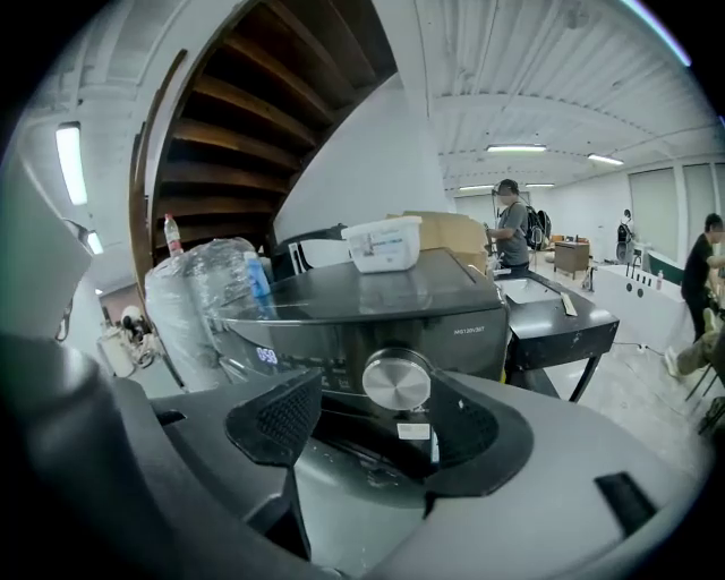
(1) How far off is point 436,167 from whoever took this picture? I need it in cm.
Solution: 166.7 cm
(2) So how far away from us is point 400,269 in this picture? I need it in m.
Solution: 0.316 m
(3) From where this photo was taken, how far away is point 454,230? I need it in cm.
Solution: 82.1 cm
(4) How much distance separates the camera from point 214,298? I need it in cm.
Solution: 57.2 cm
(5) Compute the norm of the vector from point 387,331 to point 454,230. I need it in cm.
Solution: 87.1 cm
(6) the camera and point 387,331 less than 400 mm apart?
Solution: Yes
